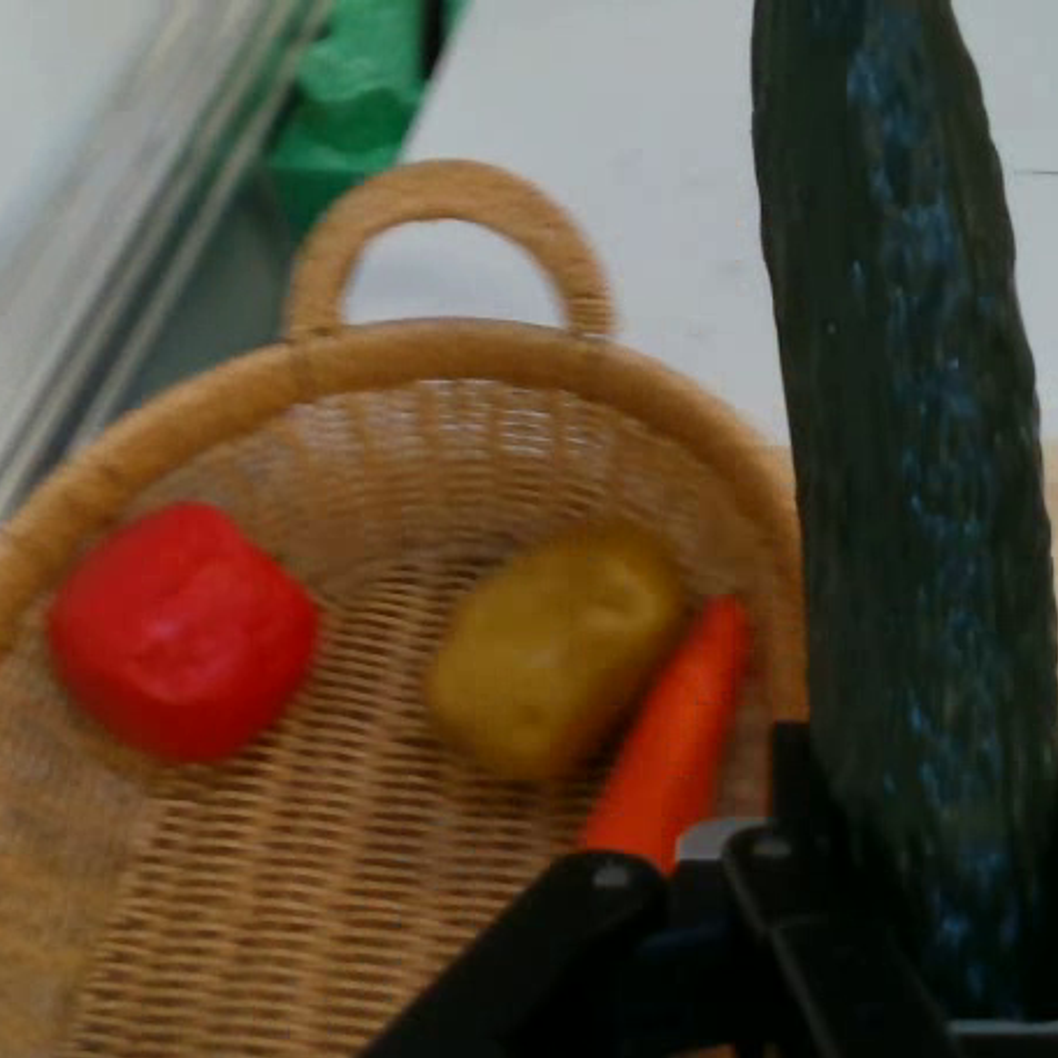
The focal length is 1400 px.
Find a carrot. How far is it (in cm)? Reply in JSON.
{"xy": [669, 738], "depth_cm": 38.9}
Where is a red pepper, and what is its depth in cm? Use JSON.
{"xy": [177, 629], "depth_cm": 39.9}
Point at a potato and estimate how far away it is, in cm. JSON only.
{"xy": [551, 646], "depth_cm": 39.5}
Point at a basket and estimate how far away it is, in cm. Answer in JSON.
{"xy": [265, 766], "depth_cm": 44.2}
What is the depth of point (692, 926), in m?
0.135
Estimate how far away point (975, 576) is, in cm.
14.4
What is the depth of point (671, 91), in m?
0.638
